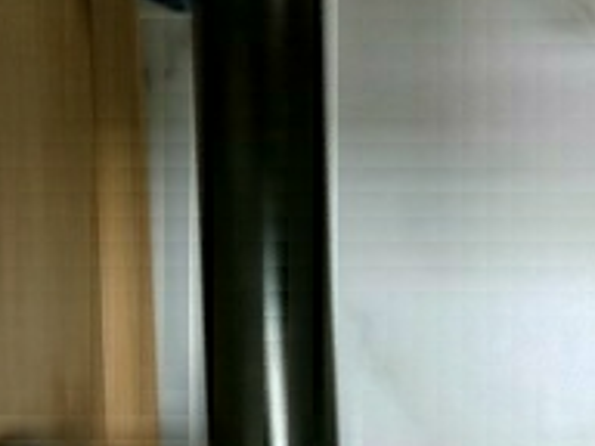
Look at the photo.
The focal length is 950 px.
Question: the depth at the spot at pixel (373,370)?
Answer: 23.3 cm

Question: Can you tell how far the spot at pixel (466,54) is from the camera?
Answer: 23.2 cm

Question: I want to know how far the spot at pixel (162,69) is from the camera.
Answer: 23.9 cm

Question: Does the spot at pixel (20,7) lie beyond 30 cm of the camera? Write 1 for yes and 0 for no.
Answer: 0

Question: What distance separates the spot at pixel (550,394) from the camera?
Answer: 22.8 cm

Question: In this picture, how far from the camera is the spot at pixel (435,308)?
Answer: 23.1 cm

